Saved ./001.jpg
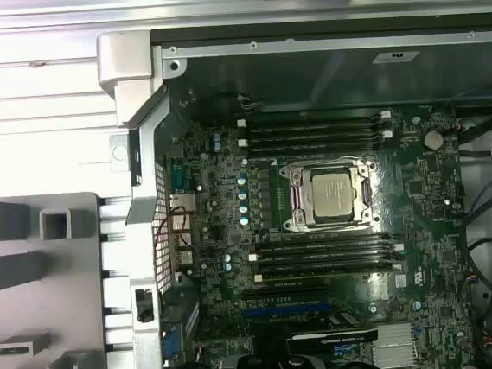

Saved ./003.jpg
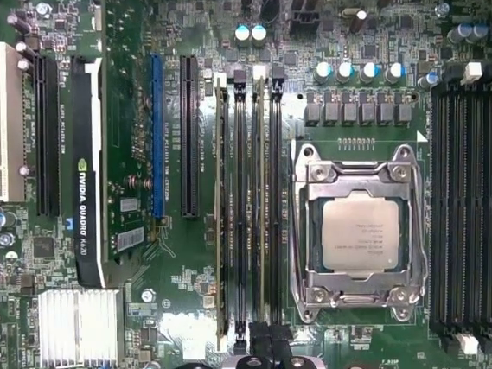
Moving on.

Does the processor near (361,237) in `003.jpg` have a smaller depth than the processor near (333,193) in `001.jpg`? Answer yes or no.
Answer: yes
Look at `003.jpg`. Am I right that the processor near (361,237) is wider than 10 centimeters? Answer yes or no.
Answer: no
